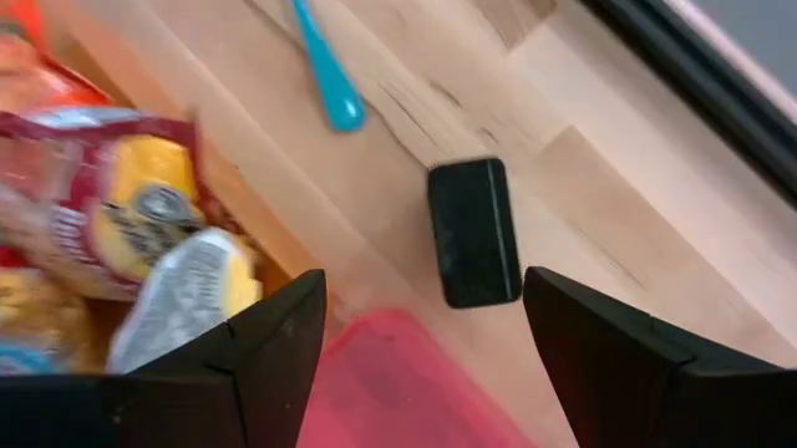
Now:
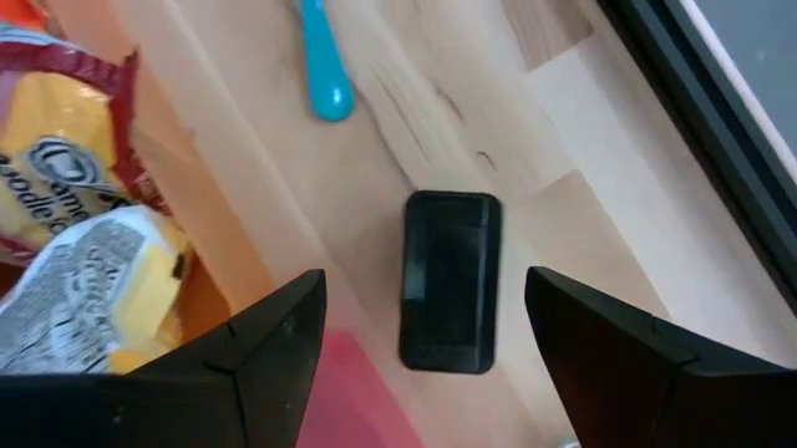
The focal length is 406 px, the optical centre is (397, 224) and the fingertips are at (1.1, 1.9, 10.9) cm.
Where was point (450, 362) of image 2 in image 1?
[486, 297]
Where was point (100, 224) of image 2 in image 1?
[191, 246]
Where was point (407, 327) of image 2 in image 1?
[449, 283]
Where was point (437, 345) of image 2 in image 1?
[474, 284]
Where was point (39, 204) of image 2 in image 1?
[140, 242]
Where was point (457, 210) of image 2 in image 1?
[469, 176]
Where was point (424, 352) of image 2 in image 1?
[465, 291]
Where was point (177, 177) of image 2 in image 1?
[236, 201]
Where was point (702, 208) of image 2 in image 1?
[695, 141]
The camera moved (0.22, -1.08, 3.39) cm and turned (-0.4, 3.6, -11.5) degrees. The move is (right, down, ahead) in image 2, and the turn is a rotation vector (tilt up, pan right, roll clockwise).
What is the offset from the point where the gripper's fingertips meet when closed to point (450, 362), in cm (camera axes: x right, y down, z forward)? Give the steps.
Same point in image 1: (486, 297)
Lens distortion: small
Corrected for the turn = (486, 297) rotated by (0.4, -3.6, 11.5) degrees = (444, 307)
Shift in y = 307 - 362 = -55 px
Pixels from centre = 307 - 224 = 83 px
Depth = (focal length * move down - pixels from centre * move ahead) / shift = (406 * (-1.08) - 83 * 3.39) / (-55) = (-438.48 - 281.37) / (-55) = -719.85 / (-55) = 13.1 cm
Right of the camera = (x - centre x) * depth / focal length = (450 - 397) * 13.1 / 406 = 1.7 cm
Down from the camera = (y - centre y) * depth / focal length = (362 - 224) * 13.1 / 406 = 4.5 cm
Offset = (right, down, depth) - fingertips = (1.7, 4.5, 13.1) - (1.1, 1.9, 10.9) = (0.6, 2.6, 2.2) cm
If I closed now, would that point be between the fingertips? no
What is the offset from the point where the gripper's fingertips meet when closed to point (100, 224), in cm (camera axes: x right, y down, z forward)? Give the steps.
Same point in image 1: (191, 246)
Lens distortion: small
Corrected for the turn = (191, 246) rotated by (0.4, -3.6, 11.5) degrees = (158, 198)
Shift in x = 158 - 100 = 58 px
Pixels from centre = 158 - 397 = -239 px
Depth = (focal length * move right - pixels from centre * move ahead) / shift = (406 * 0.22 - (-239) * 3.39) / 58 = (89.32 - (-810.21)) / 58 = 899.53 / 58 = 15.5 cm
Right of the camera ~ -11.5 cm
Down from the camera ~ 0.0 cm
Offset = (right, down, depth) - fingertips = (-11.5, 0.0, 15.5) - (1.1, 1.9, 10.9) = (-12.6, -1.9, 4.6) cm
If I closed now, would that point be between the fingertips? no
